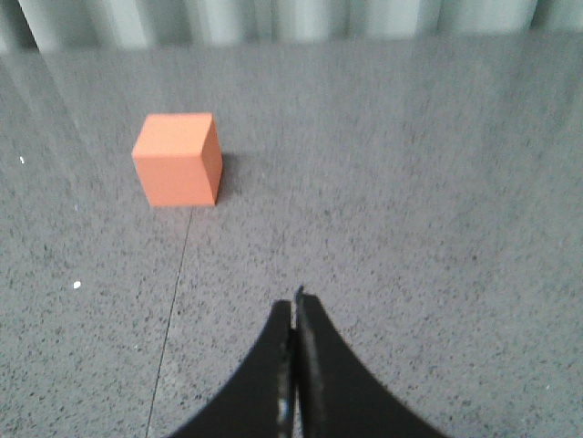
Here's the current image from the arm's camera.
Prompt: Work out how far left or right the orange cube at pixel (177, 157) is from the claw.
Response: 9.8cm left

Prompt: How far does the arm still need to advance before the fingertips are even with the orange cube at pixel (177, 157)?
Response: 26.7cm

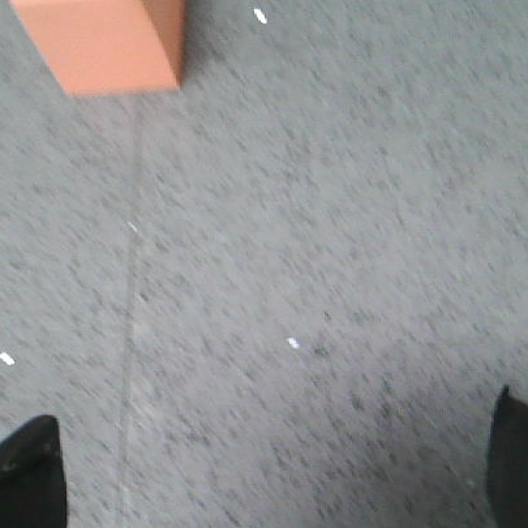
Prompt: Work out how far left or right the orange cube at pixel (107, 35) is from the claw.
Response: 7.7cm left

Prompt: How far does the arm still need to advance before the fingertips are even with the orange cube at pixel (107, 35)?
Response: 22.1cm

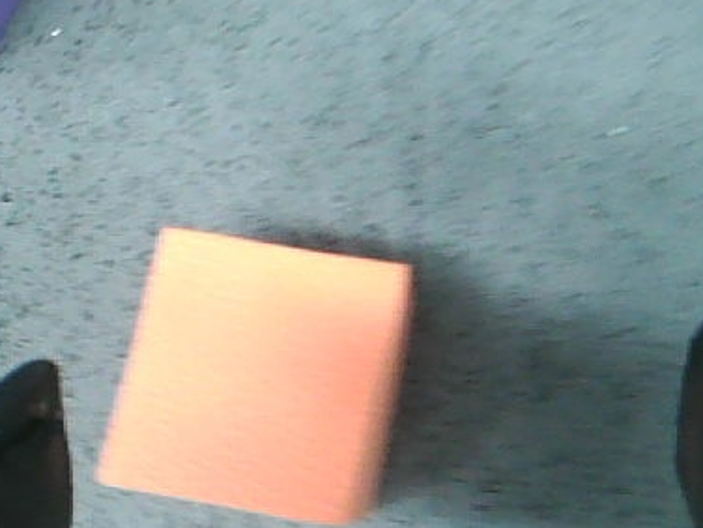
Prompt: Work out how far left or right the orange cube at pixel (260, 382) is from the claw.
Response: 2.5cm left

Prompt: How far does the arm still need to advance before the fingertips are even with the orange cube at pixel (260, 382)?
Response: 7.8cm

